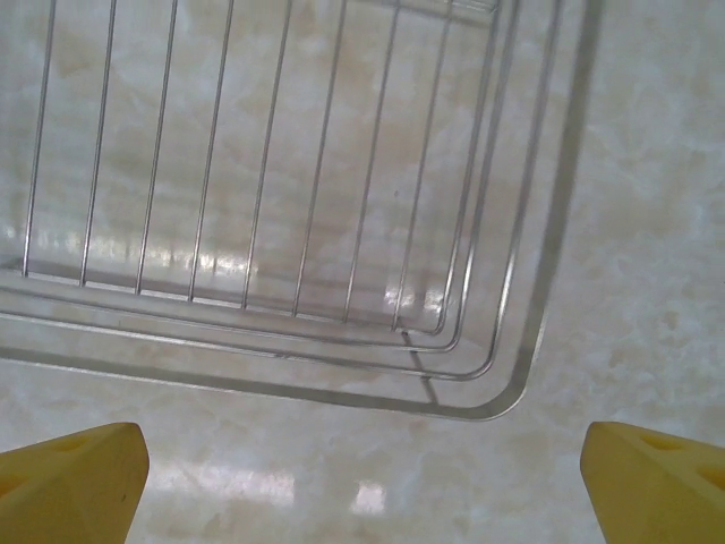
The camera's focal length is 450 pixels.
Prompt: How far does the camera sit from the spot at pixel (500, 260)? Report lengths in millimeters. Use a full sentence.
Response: Looking through the camera, the spot at pixel (500, 260) is about 298 mm away.

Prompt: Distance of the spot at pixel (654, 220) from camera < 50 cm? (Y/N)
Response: Y

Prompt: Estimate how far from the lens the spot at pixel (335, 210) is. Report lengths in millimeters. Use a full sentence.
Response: The spot at pixel (335, 210) appears at a camera distance of 283 mm.

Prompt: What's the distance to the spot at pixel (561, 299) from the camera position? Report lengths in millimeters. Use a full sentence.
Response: The estimated depth of the spot at pixel (561, 299) from the camera is 304 mm.

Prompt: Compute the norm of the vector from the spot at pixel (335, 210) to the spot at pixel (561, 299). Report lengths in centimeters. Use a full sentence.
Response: The distance separating the spot at pixel (335, 210) and the spot at pixel (561, 299) is roughly 16.5 cm.

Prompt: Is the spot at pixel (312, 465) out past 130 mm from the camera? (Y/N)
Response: Y

